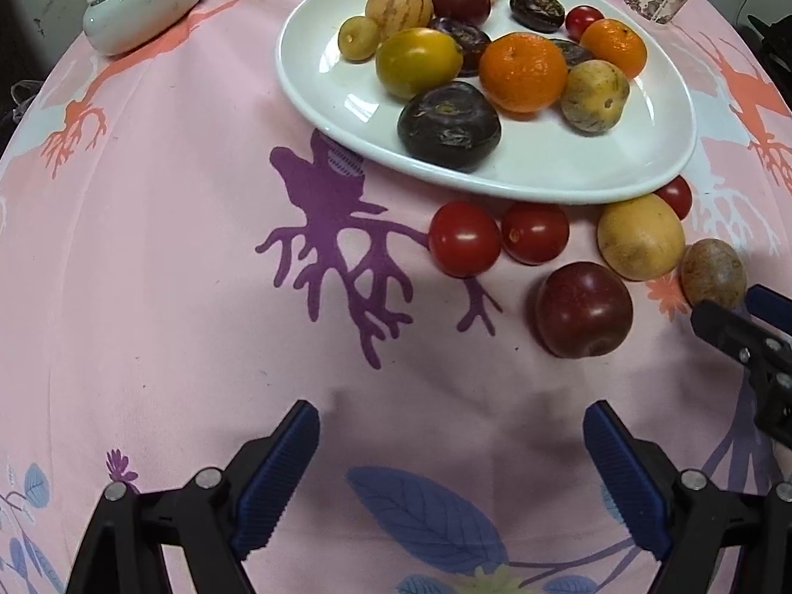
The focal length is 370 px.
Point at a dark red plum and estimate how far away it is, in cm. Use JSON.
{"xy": [584, 310], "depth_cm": 13.0}
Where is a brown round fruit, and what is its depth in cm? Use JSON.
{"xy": [713, 273], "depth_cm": 15.1}
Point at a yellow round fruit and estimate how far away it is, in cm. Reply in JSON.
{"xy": [641, 237], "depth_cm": 14.7}
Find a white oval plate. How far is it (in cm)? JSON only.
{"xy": [600, 161], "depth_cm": 17.7}
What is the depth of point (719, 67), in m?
0.243
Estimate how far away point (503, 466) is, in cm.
13.9
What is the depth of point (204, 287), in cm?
14.1
